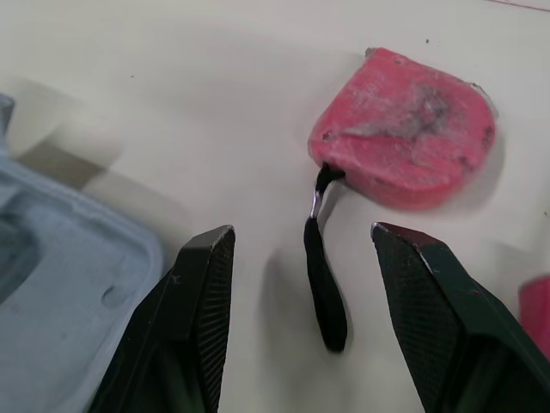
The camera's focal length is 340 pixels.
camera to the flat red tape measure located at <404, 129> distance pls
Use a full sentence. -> From the viewpoint of this photo, the flat red tape measure located at <404, 129> is 4.7 inches away.
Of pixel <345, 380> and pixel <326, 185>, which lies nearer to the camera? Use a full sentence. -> Looking at pixel <345, 380> and pixel <326, 185>, what sits nearer the lens is pixel <345, 380>.
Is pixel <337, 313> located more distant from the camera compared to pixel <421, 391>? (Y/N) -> Y
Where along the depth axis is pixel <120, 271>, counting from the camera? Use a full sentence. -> The estimated depth of pixel <120, 271> from the camera is 4.5 inches.
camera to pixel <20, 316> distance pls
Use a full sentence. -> Measured from the camera, pixel <20, 316> is 4.4 inches away.
